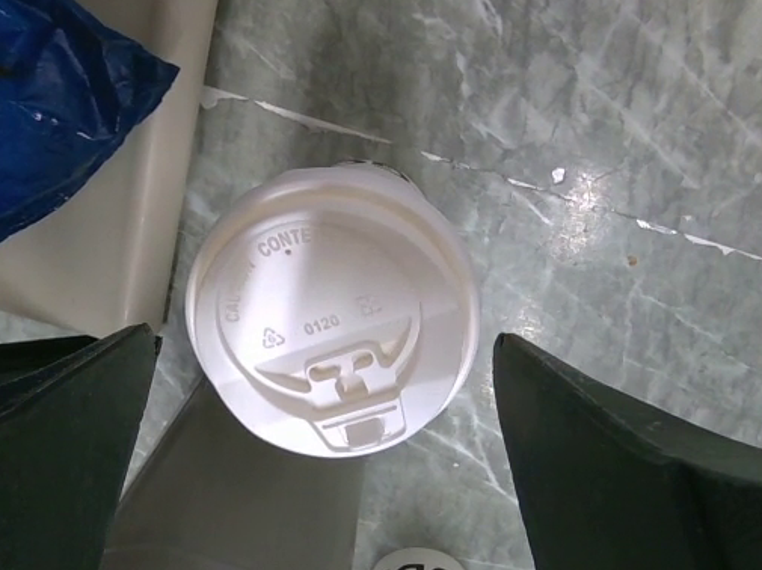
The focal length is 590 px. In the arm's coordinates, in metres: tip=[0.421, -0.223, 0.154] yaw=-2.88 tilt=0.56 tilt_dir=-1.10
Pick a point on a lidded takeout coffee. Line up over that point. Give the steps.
Lidded takeout coffee: at (334, 318)
Spot straight below the gripper: (334, 314)
Error right in the picture ≈ -0.001 m
Error up in the picture ≈ -0.002 m
Picture right, in the arm's axes = (cos(yaw), sin(yaw)) = (cos(-2.88), sin(-2.88)) = (-0.966, -0.259)
Picture up, in the arm's axes = (-sin(yaw), cos(yaw)) = (0.259, -0.966)
Move = error right × picture right + error up × picture up = -0.001 × (-0.966, -0.259) + (-0.002) × (0.259, -0.966) = (0.000, 0.002) m
Goal = tip + move = (0.421, -0.223) + (0.000, 0.002) = (0.421, -0.221) m
Distance to move = √(0.000² + 0.002²) = 0.002 m
Lined up before the move (within 0.02 m)? 0.002 < 0.02, so yes
